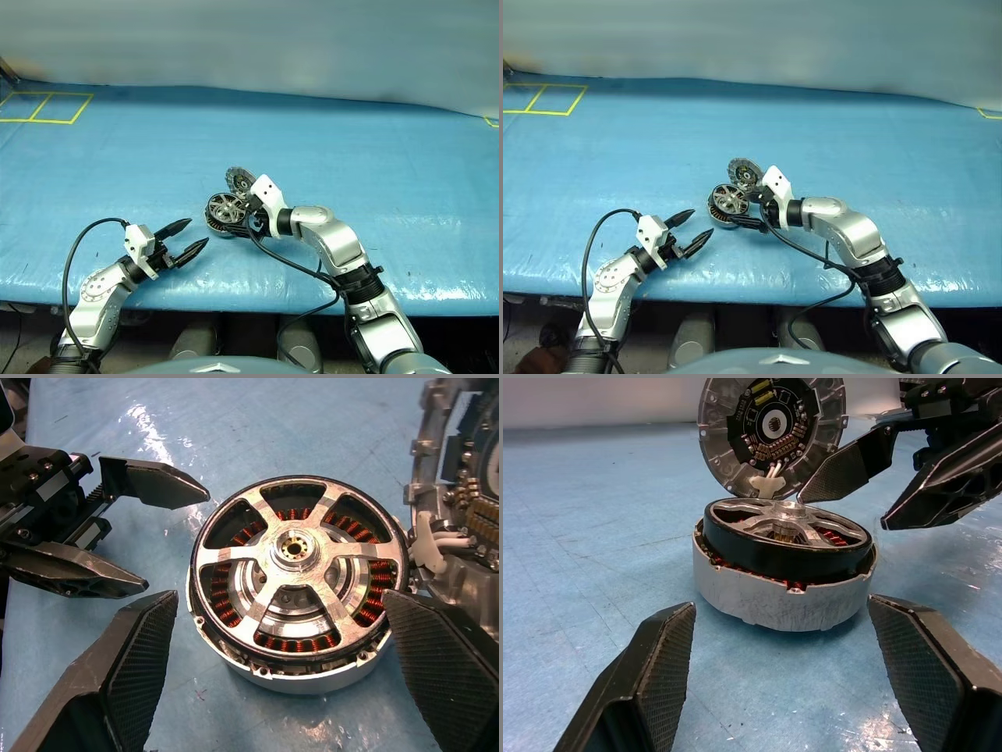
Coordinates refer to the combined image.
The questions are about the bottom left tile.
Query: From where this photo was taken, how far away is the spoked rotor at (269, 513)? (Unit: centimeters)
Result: Its depth is about 13.0cm.
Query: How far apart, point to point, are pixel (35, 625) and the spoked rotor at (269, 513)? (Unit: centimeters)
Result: Roughly 17.4cm.
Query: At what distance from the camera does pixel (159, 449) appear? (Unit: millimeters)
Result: About 276mm from the camera.
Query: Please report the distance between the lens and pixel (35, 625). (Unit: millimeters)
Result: Approximately 199mm.
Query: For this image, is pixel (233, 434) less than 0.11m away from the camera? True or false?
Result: false
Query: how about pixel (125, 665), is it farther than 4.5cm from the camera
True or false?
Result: true
